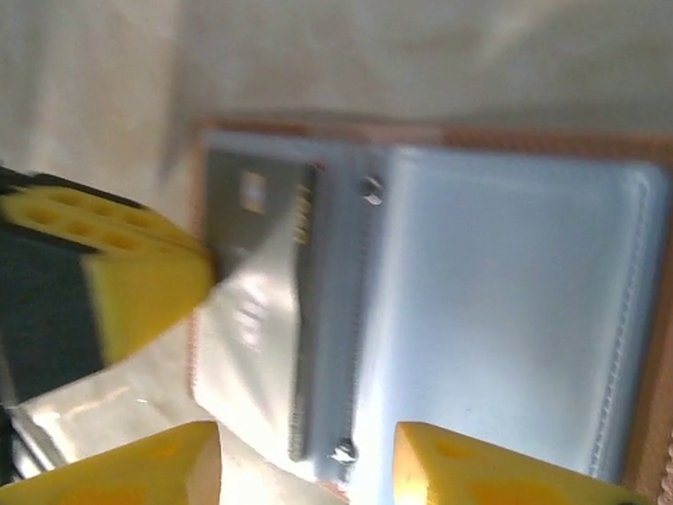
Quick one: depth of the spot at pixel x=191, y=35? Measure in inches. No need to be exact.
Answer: 7 inches
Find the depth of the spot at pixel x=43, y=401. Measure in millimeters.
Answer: 316 millimeters
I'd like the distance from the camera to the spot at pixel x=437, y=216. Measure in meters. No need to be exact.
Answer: 0.13 meters
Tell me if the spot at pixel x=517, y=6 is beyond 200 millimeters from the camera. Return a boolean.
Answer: False
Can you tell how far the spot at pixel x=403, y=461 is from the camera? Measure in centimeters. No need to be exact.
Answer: 9 centimeters
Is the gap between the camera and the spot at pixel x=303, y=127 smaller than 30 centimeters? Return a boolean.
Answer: True
